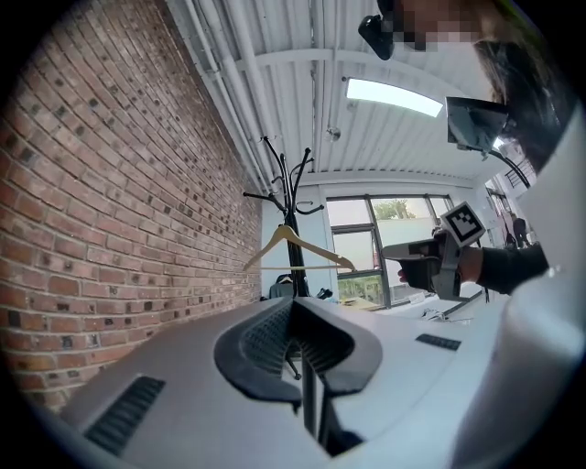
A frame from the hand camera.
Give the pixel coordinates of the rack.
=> (290, 197)
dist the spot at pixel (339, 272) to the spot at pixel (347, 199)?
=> Approximately 1.44 m.
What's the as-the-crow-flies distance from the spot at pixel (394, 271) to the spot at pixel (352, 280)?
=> My estimate is 0.86 m.
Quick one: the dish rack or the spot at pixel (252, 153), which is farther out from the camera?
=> I can't answer that: there isn't a dish rack in the photo.
